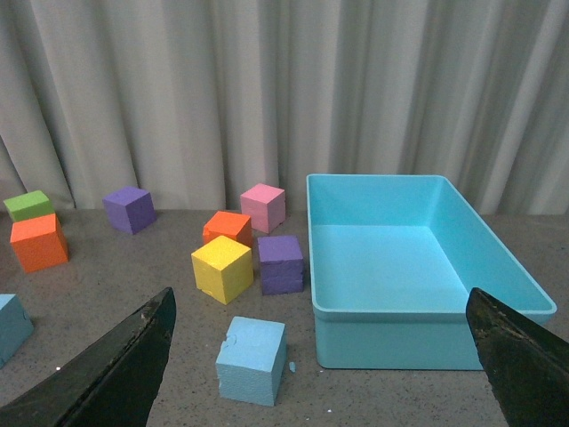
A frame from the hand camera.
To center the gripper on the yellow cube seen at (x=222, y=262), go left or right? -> Left
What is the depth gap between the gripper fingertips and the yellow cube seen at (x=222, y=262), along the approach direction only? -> ~0.302 metres
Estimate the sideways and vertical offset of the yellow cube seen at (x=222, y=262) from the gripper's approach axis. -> 0.092 metres left, 0.218 metres down
